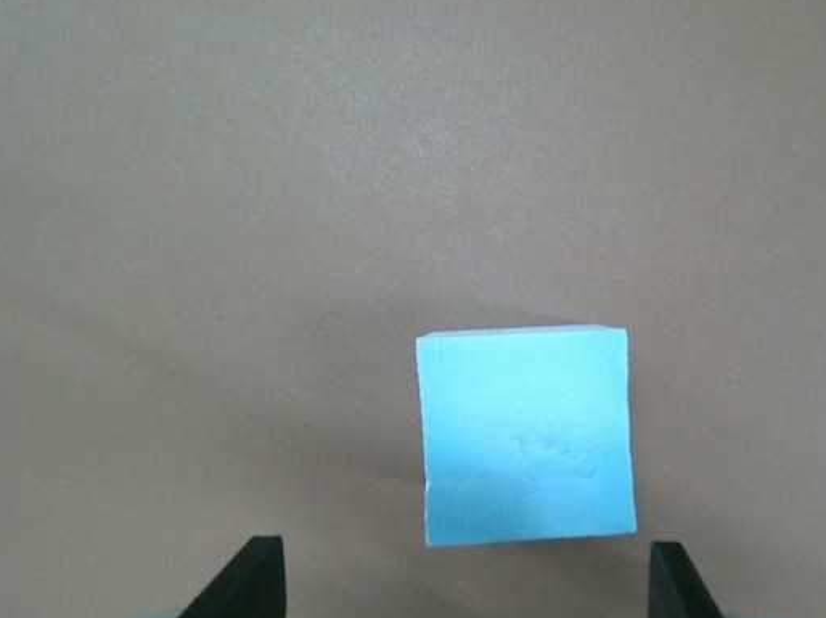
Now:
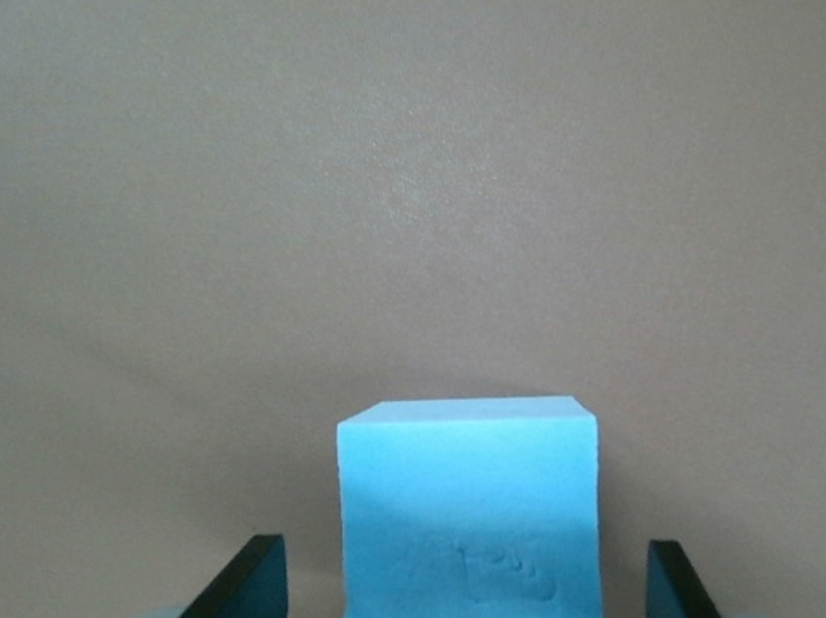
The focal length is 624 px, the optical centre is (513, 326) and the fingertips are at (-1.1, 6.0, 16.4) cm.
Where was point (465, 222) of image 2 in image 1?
[486, 159]
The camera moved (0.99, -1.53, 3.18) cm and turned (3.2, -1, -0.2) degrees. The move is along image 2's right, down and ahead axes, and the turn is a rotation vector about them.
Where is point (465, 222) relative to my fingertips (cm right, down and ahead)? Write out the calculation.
In image 1: (486, 159)
Lens distortion: small
Without the rotation = (486, 159) rotated by (-3.2, 1, 0.2) degrees = (498, 196)
Parallax in x = 498 - 465 = 33 px
Pixels from centre = 498 - 513 = -15 px
Depth = (focal length * move right - pixels from centre * move ahead) / parallax = (624 * 0.99 - (-15) * 3.18) / 33 = (617.76 - (-47.7)) / 33 = 665.46 / 33 = 20.2 cm
Right of the camera = (x - centre x) * depth / focal length = (465 - 513) * 20.2 / 624 = -1.6 cm
Down from the camera = (y - centre y) * depth / focal length = (222 - 326) * 20.2 / 624 = -3.4 cm
From the fingertips = (right, down, depth) - fingertips = (-1.6, -3.4, 20.2) - (-1.1, 6.0, 16.4) = (-0.5, -9.4, 3.8) cm
Between the fingers? no
